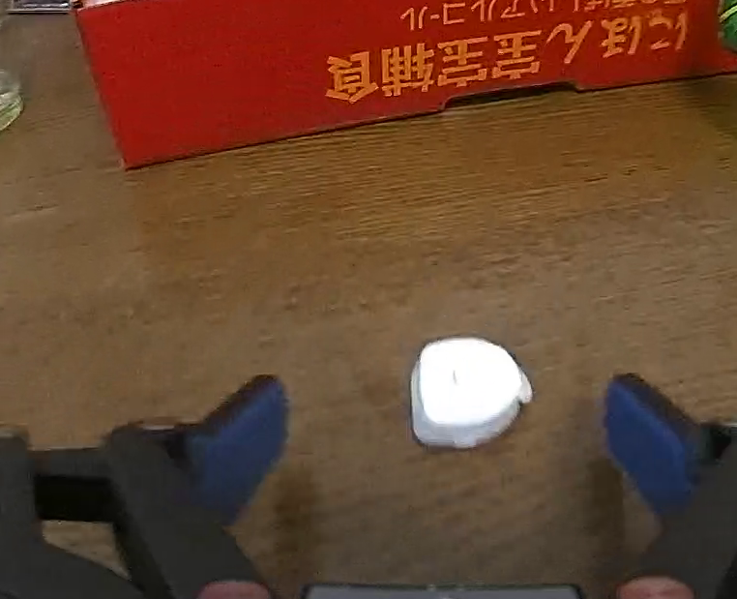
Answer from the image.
> Identify the one closer to the camera: pixel (503,252) or the small white case near (466,405).
A) the small white case near (466,405)
B) pixel (503,252)
A)
> Identify the one closer to the camera: pixel (151,2) or pixel (506,84).
A) pixel (506,84)
B) pixel (151,2)
B)
> Identify the one closer to the camera: pixel (515,23) or pixel (582,473).
A) pixel (582,473)
B) pixel (515,23)
A)
> Identify the one closer to the camera: pixel (421,308) or pixel (194,88).
A) pixel (421,308)
B) pixel (194,88)
A)
> How far would I have to move to get from pixel (506,84) to the small white case near (466,405) in a straight line?
A) 29.8 centimetres
B) 8.0 centimetres
C) 15.5 centimetres
C)
> Please compute the straight-line distance between pixel (582,473) and pixel (194,88).
A) 12.6 centimetres
B) 18.5 centimetres
B)
